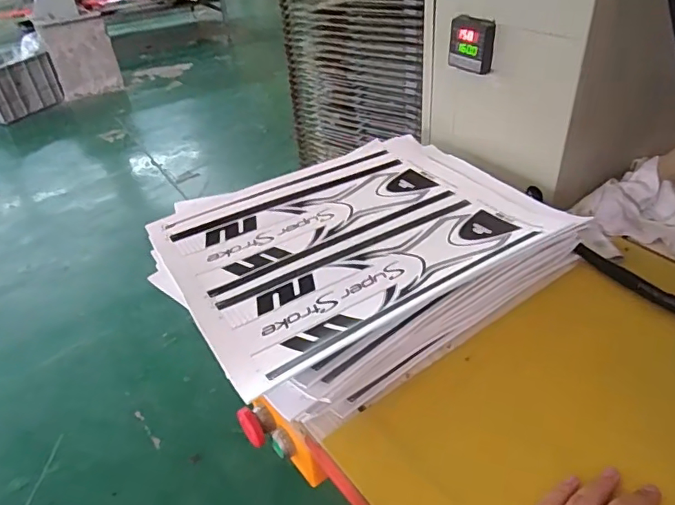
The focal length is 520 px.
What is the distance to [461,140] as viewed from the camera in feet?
2.07

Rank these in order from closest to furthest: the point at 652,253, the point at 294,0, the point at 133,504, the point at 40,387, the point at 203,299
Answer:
the point at 203,299 < the point at 652,253 < the point at 133,504 < the point at 40,387 < the point at 294,0

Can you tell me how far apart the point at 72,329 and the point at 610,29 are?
1.75 m

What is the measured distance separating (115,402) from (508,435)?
1.35 meters

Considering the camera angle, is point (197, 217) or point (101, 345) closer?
point (197, 217)

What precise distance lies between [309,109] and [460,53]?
1461 millimetres

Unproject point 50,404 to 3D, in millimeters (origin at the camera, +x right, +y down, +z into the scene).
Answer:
(-817, 436, 1495)

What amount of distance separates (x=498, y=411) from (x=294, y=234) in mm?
241

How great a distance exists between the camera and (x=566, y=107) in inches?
19.76

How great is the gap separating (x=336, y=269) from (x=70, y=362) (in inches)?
57.96

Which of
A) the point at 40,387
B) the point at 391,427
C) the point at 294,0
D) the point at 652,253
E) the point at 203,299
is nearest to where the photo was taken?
the point at 391,427

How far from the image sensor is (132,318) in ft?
5.63

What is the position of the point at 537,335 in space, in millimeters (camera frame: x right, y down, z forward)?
(176, 73, 447)

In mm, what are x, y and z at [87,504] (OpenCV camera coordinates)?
(-579, 584, 1205)

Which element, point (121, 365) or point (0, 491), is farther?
point (121, 365)

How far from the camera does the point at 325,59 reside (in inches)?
72.55

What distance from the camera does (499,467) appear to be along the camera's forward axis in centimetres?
35.4

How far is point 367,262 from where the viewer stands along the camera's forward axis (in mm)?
456

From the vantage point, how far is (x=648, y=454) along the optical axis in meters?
0.36

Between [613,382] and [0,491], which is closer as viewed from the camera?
[613,382]

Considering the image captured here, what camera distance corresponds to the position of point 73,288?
1.81 m

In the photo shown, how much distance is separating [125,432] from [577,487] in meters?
1.32

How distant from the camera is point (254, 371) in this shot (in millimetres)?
357
